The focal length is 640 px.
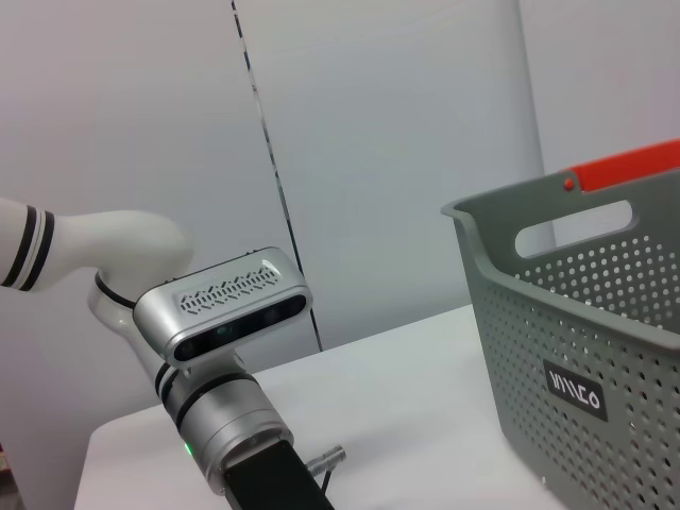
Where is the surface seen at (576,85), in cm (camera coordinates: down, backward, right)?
(-19.9, -75.1, 26.5)

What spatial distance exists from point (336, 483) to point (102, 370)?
0.386m

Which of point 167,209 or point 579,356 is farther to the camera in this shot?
point 167,209

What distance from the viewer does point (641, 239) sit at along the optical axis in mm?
550

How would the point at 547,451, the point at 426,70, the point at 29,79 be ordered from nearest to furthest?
1. the point at 547,451
2. the point at 29,79
3. the point at 426,70

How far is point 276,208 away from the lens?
80.9 centimetres

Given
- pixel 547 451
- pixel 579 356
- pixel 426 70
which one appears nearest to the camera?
pixel 579 356

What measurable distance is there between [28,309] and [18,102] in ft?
0.757

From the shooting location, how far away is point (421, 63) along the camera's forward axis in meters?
0.813

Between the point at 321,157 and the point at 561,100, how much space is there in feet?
0.983

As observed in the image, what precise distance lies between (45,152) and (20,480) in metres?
0.385

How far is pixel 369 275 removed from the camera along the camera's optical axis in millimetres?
857

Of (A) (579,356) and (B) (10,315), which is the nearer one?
(A) (579,356)

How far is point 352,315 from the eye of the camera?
862mm

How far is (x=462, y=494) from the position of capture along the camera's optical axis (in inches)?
18.25

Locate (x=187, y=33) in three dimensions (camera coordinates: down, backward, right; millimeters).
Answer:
(-257, -745, -183)

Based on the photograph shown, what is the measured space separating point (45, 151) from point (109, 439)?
1.068 ft

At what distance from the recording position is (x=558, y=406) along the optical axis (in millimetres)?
385

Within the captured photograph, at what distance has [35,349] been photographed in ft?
2.454

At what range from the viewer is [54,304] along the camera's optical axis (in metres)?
0.746

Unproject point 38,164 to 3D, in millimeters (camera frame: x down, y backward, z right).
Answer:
(-104, -724, -343)

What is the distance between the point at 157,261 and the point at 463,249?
224mm

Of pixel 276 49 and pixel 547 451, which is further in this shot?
pixel 276 49
